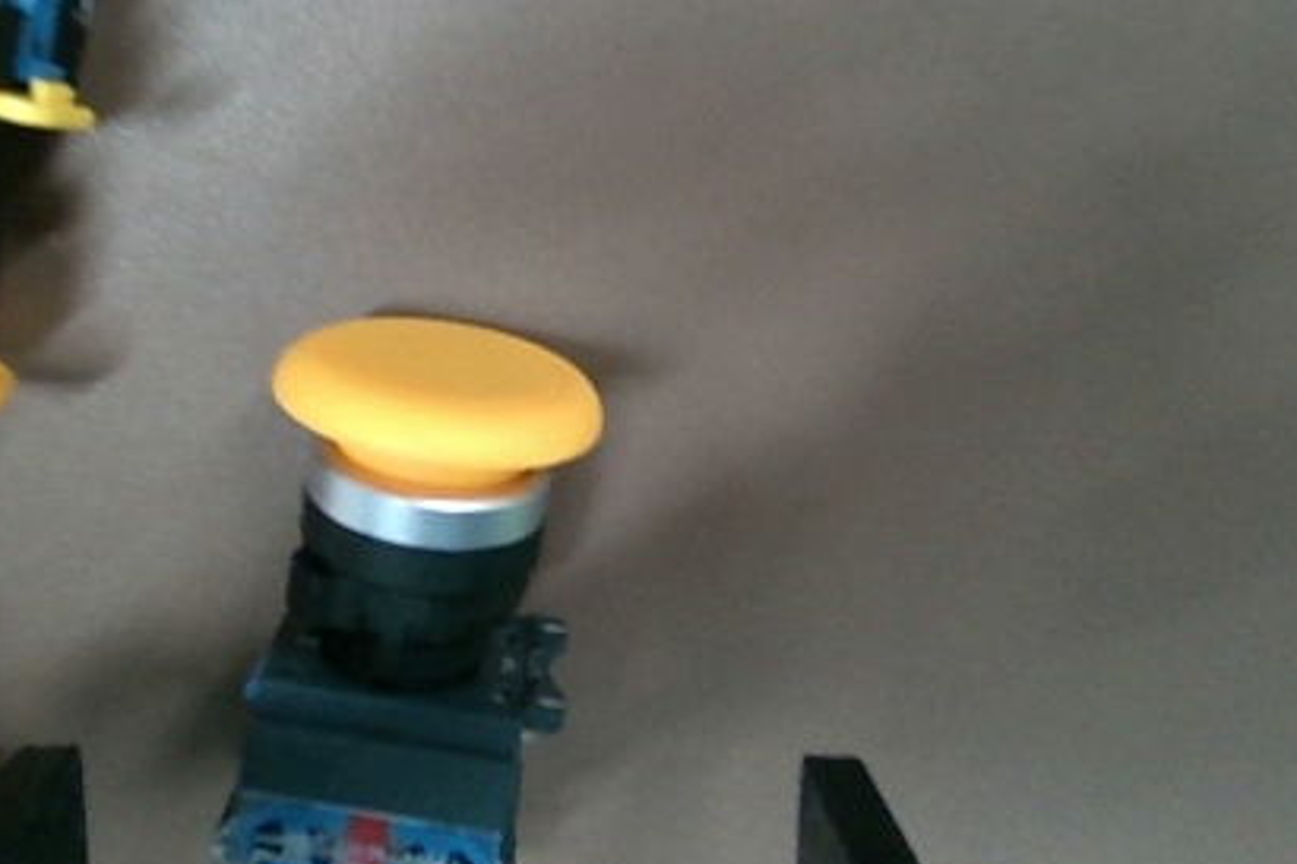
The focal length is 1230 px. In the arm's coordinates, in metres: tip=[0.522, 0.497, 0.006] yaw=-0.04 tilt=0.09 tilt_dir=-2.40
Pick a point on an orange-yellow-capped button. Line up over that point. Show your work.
Orange-yellow-capped button: pixel (406, 631)
Going straight down, the gripper lands at: (452, 779)
Offset right in the image ≈ -0.003 m
Offset up in the image ≈ 0.028 m
Image right, in the arm's axes = (cos(yaw), sin(yaw)) = (cos(-0.04), sin(-0.04)) = (0.999, -0.040)
Image up, in the arm's axes = (-sin(yaw), cos(yaw)) = (0.040, 0.999)
Move = offset right * image right + offset up * image up = -0.003 * (0.999, -0.040) + 0.028 * (0.040, 0.999) = (-0.002, 0.028) m
Goal = tip + move = (0.522, 0.497) + (-0.002, 0.028) = (0.520, 0.525) m
Length of the move = sqrt((-0.002)^2 + 0.028^2) = 0.028 m
Lined up to begin with (within 0.02 m)? 0.028 >= 0.02, so no
